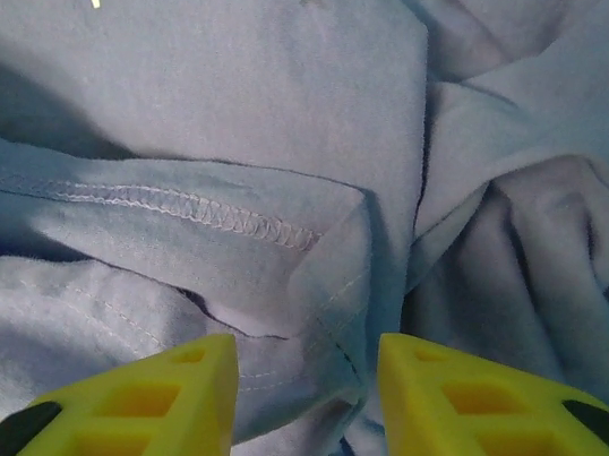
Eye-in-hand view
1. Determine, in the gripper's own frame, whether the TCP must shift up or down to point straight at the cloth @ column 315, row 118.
up
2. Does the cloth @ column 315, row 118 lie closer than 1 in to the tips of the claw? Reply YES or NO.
NO
